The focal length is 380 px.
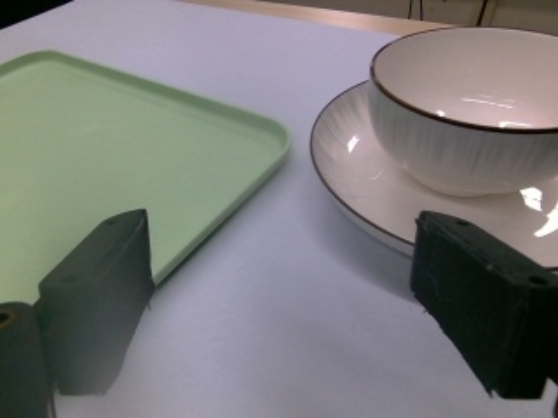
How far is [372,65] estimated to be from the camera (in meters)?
0.212

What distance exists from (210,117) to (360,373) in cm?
23.0

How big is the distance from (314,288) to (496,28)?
0.616 feet

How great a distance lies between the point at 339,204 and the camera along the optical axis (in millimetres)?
203

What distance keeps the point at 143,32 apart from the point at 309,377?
47.6 cm

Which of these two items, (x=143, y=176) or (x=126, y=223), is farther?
(x=143, y=176)

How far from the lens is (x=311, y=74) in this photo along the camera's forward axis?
0.365 m

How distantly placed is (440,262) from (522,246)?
0.144 m

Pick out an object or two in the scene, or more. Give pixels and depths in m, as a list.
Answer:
- plate [349,175]: 0.251 m

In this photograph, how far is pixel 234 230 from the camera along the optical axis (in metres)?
0.229

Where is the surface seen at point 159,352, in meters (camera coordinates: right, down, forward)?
(-0.057, 0.068, 0.176)

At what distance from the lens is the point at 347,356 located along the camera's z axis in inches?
6.81

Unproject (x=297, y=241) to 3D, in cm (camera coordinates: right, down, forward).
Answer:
(1.0, 1.9, 22.1)

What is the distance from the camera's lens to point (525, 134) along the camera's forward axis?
161 mm

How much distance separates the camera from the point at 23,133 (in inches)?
12.49

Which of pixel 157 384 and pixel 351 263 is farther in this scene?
pixel 351 263

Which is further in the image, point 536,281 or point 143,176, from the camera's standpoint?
point 143,176

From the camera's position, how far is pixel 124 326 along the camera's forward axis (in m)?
0.076
